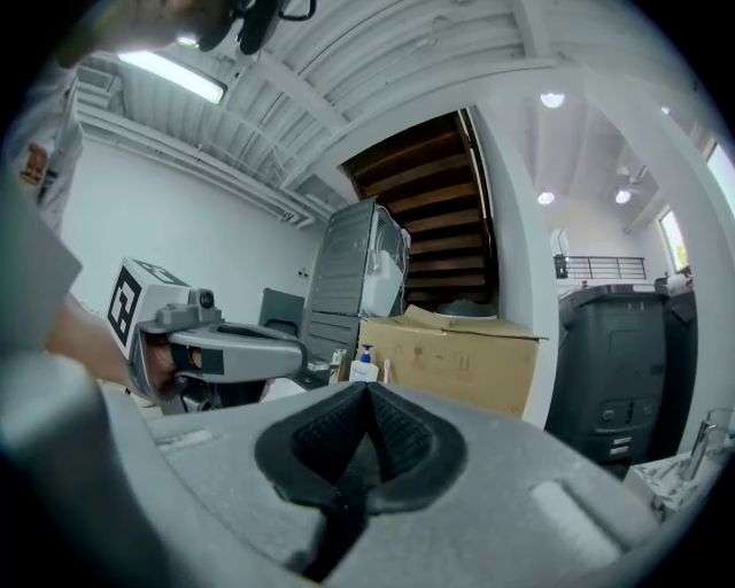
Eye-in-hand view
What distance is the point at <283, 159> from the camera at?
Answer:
1.73 m.
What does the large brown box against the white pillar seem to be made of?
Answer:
It seems to be made of cardboard.
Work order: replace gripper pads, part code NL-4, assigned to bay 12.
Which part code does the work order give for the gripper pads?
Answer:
The work order gives part code NL-4.
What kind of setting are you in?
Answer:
Indoors, in a white-walled workshop-like room.
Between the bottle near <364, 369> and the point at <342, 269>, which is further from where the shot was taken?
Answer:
The point at <342, 269>.
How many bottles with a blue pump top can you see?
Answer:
Just one.
